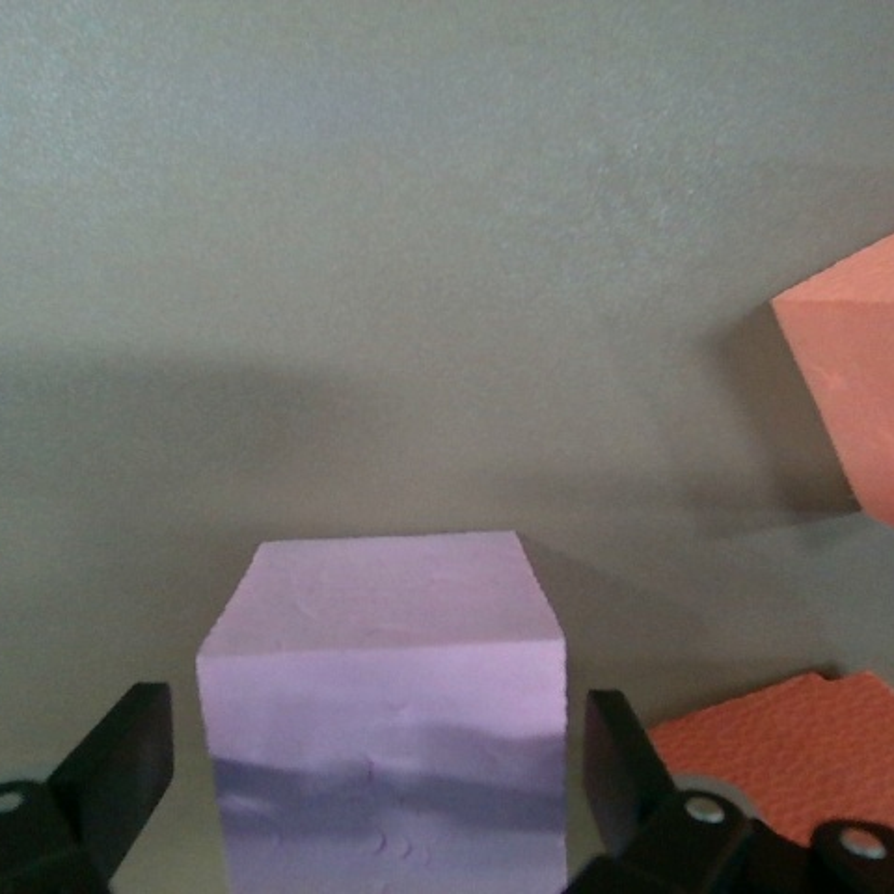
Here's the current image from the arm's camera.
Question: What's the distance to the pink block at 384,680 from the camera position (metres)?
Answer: 0.118 metres

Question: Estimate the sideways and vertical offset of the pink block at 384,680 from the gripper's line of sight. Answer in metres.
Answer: 0.004 metres to the right; 0.029 metres up

